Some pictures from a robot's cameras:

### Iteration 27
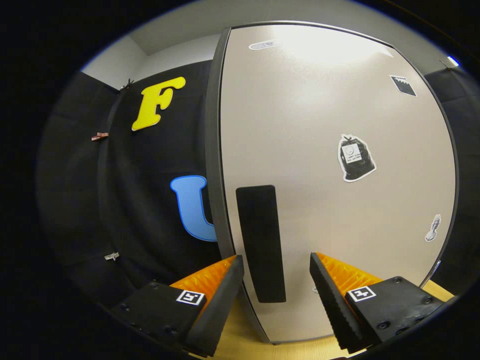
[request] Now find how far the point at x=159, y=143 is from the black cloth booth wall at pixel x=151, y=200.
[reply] 29.1cm.

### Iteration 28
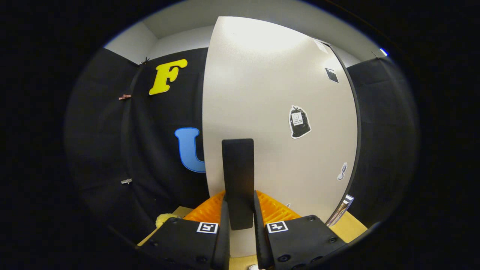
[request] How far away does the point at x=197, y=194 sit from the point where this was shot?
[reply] 67.7cm.
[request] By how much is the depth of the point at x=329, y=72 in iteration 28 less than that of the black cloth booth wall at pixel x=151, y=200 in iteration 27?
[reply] 46.7cm.
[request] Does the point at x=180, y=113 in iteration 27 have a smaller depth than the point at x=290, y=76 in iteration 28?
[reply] No.
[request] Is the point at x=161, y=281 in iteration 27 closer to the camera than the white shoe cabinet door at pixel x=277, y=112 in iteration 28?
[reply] No.
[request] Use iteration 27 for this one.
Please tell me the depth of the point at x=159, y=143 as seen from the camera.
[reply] 66.6cm.
